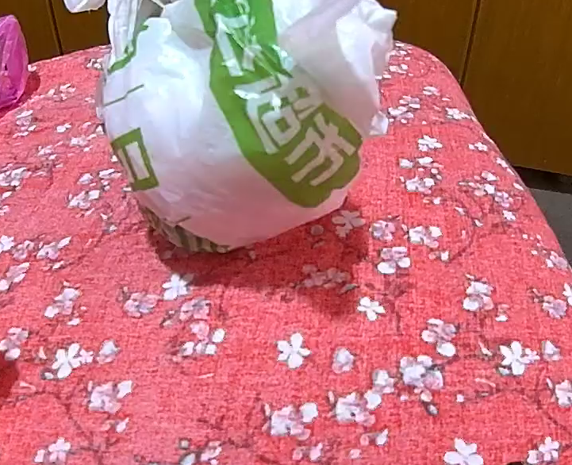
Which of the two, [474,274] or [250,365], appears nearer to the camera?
[250,365]

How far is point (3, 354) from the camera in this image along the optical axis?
0.134 metres

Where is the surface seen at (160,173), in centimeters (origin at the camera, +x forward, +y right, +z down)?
(11.7, -3.0, -1.5)

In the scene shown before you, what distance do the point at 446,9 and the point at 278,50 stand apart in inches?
32.52

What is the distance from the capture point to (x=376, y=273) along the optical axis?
0.156m

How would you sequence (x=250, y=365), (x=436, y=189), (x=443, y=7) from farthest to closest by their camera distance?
(x=443, y=7)
(x=436, y=189)
(x=250, y=365)

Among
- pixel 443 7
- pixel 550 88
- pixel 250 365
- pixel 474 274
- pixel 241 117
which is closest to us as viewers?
pixel 241 117

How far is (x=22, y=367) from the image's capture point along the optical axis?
5.12 inches

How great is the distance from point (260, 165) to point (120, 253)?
0.079 m

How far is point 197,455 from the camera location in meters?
0.111

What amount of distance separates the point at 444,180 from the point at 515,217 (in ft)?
0.107

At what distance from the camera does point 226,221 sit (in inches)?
4.94

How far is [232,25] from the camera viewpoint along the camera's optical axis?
101mm

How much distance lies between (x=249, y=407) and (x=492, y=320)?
8.0cm

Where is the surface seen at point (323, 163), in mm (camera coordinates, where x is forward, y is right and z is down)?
(114, 9, -17)

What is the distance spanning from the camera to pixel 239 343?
0.136m

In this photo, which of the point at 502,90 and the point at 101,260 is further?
the point at 502,90

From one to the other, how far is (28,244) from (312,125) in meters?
0.126

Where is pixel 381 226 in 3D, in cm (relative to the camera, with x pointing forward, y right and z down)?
(17.2, 3.4, -0.3)

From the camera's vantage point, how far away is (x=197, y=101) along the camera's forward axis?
0.351ft

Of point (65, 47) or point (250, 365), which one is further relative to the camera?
point (65, 47)

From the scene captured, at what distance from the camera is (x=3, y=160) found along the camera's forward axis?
21.6 centimetres

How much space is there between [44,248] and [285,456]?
0.389 ft
